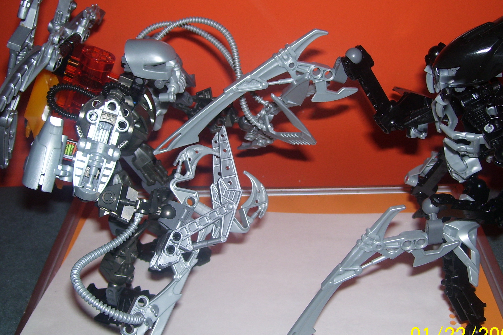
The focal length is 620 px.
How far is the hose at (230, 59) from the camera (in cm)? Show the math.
Edge pixels: (139, 33), (264, 127)
Real size: about 12.0 cm
Size in pixels = sqrt((264 - 139)^2 + (127 - 33)^2) = 156 px
Depth = focal length * real size / size in pixels = 620 * 12.0 / 156 = 47.7 cm
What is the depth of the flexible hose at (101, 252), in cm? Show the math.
Edge pixels: (136, 212), (137, 324)
Real size: about 6.4 cm
Size in pixels = sqrt((137 - 136)^2 + (324 - 212)^2) = 112 px
Depth = focal length * real size / size in pixels = 620 * 6.4 / 112 = 35.4 cm
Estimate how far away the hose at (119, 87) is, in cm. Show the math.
Edge pixels: (101, 93), (132, 90)
Real size: about 2.2 cm
Size in pixels = sqrt((132 - 101)^2 + (93 - 90)^2) = 31 px
Depth = focal length * real size / size in pixels = 620 * 2.2 / 31 = 44.0 cm
